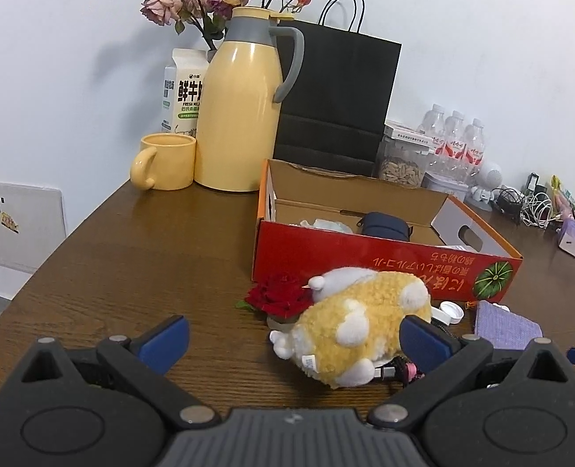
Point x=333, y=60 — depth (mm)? Roughly 594 millimetres from the viewpoint.
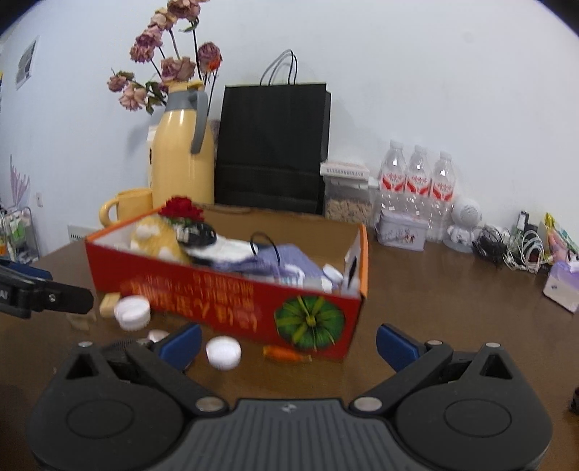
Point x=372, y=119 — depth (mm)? Roughly 574 millimetres from the viewpoint.
